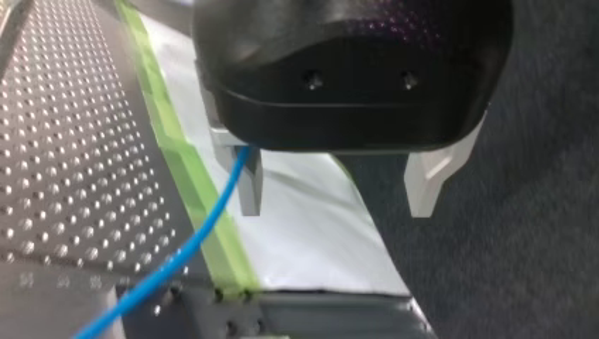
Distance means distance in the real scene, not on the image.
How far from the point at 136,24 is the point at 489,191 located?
61.1cm

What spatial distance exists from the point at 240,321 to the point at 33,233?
157 mm

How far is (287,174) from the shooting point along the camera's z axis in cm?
62.3

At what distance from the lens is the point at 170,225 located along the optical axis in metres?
0.370

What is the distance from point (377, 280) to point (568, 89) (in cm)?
33.9

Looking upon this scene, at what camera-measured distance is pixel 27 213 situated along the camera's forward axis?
28.8cm

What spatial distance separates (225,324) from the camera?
1.057 feet

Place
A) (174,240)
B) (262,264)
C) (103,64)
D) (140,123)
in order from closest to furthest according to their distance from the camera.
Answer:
(174,240)
(262,264)
(140,123)
(103,64)

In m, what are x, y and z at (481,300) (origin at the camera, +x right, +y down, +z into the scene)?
(0.218, 0.145, 0.533)

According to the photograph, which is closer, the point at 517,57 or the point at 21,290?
the point at 21,290

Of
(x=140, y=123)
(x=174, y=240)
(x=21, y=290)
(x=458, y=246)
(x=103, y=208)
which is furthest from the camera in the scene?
(x=458, y=246)

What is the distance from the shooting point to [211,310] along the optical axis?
1.065ft

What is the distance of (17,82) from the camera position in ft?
1.292

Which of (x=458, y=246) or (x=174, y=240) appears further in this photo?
(x=458, y=246)

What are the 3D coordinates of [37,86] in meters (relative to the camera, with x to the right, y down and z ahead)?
(-0.252, -0.091, 0.407)

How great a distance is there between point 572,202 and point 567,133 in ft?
0.297

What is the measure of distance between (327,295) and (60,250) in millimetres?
261

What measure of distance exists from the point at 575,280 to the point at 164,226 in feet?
1.429

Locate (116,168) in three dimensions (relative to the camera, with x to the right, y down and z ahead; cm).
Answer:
(-16.8, -1.3, 38.5)

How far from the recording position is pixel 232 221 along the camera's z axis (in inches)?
17.19

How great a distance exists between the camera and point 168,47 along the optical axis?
2.418 ft

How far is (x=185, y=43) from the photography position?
0.820 m

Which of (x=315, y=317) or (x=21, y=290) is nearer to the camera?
(x=21, y=290)
